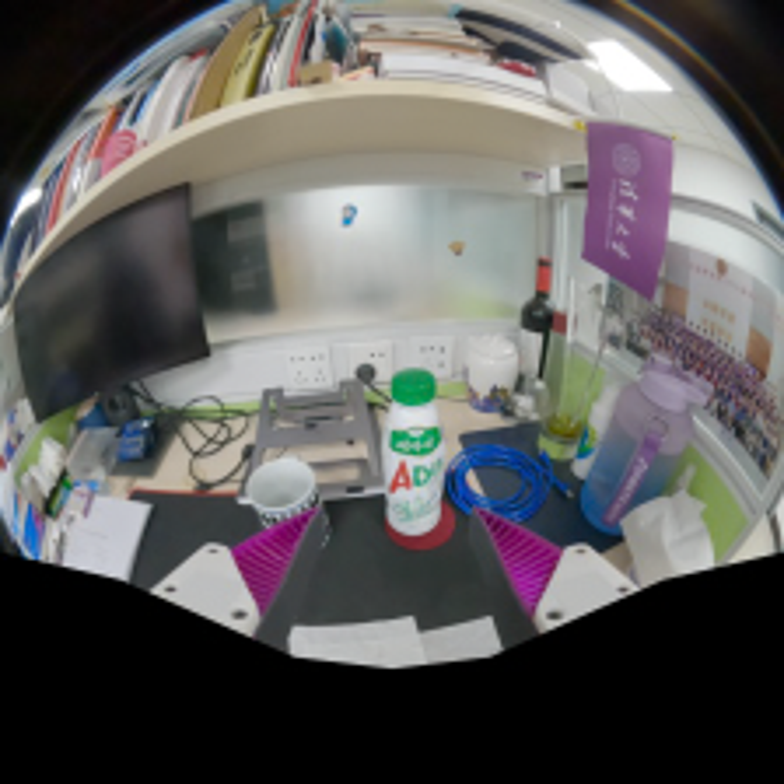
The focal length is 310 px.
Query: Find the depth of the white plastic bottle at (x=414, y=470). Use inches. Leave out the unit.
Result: 10.8
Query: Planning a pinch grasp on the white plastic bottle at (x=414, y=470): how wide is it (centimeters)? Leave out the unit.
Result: 5.5
